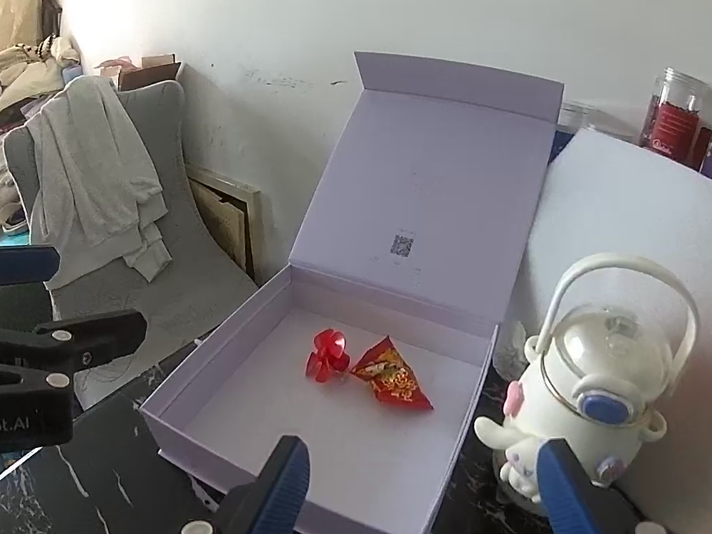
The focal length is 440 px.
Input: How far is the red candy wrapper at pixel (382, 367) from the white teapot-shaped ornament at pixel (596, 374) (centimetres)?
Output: I get 19.8 centimetres.
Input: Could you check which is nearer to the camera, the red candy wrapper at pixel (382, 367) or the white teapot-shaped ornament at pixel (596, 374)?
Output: The white teapot-shaped ornament is nearer.
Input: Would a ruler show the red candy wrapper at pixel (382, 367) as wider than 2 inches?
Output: No.
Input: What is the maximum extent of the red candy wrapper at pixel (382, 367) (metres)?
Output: Somewhere around 0.062 metres.
